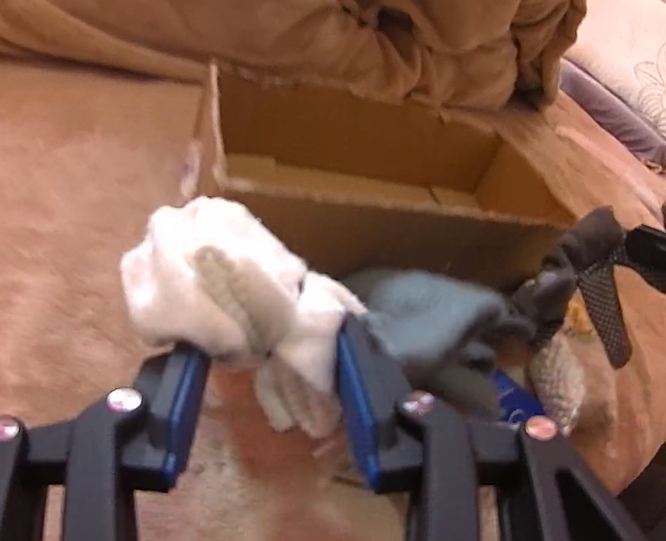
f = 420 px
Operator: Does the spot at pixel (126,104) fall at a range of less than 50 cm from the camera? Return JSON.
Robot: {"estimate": true}
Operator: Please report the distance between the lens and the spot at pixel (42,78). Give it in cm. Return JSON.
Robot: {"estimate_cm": 27.9}
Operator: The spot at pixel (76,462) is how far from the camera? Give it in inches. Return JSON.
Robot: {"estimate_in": 2.2}
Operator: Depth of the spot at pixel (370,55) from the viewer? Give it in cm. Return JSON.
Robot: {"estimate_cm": 42.5}
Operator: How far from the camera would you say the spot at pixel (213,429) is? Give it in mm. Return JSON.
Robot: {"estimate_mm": 162}
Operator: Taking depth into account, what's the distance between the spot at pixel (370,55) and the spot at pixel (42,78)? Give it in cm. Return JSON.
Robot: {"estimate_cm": 35.0}
